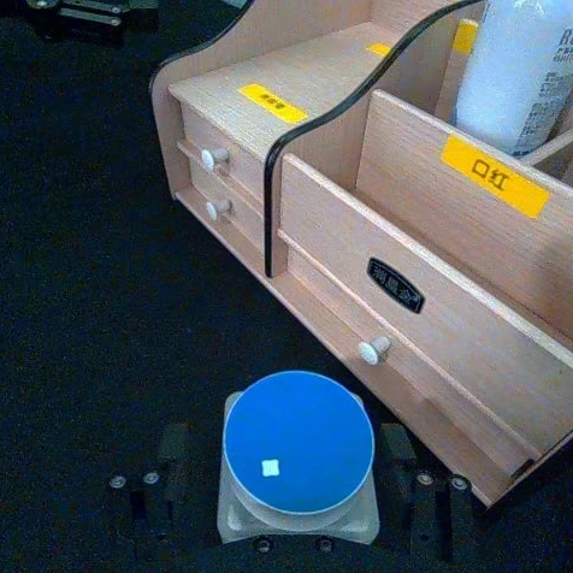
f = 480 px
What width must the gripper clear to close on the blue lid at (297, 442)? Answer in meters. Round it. 0.05m
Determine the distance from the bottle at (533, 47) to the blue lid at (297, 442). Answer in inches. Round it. 7in
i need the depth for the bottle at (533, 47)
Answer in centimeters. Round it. 18cm
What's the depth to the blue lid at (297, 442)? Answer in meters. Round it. 0.17m
